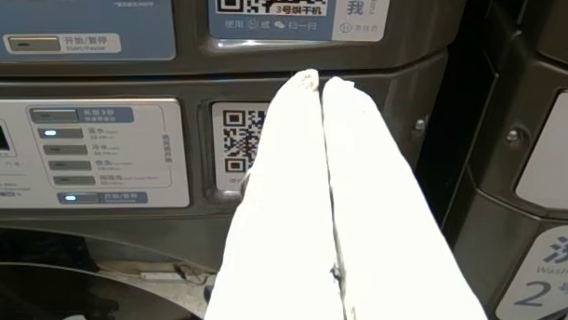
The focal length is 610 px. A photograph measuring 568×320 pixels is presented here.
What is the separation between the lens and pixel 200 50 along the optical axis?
344 mm

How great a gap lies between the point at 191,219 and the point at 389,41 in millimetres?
199

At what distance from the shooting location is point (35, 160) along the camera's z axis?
397mm

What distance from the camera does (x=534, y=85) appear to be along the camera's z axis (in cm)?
40.1

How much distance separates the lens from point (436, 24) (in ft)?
1.179

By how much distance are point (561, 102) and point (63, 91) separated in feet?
1.020

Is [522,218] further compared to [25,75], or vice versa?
[522,218]

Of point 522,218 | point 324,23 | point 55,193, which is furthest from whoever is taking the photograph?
point 522,218

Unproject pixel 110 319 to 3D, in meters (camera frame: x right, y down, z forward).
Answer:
(-0.173, 0.158, 0.608)

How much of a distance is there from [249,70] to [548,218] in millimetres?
264

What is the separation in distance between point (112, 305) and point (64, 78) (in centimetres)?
30.9

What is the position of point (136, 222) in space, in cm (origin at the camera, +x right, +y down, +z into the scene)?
(-10.9, 4.6, 45.2)

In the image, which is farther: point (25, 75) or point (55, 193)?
point (55, 193)

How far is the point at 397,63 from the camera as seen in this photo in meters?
0.367

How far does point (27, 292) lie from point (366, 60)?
41.3cm

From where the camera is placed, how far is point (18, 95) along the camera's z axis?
356mm

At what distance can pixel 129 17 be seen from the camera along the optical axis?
1.051 feet

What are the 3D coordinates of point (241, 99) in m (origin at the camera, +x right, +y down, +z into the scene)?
(-0.026, -0.038, 0.375)

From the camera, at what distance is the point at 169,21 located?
32.6 cm

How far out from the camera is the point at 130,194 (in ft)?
1.404

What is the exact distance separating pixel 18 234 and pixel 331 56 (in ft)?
1.042

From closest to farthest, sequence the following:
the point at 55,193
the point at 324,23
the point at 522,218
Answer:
1. the point at 324,23
2. the point at 55,193
3. the point at 522,218
